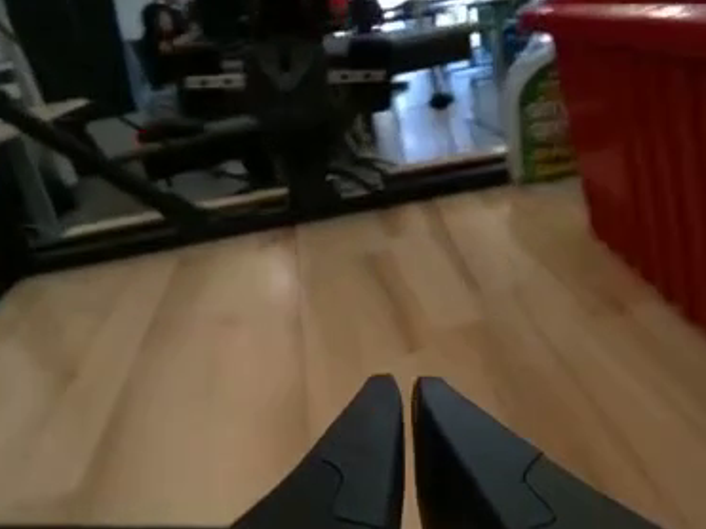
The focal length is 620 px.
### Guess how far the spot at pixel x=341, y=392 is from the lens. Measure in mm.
about 399 millimeters

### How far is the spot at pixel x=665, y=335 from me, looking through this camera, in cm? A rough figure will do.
about 40 centimeters

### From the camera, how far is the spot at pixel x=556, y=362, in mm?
about 393 millimeters

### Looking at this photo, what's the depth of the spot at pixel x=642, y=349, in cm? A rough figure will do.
about 39 centimeters

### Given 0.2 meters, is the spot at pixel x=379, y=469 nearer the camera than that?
yes

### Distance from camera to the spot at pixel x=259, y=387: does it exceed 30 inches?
no

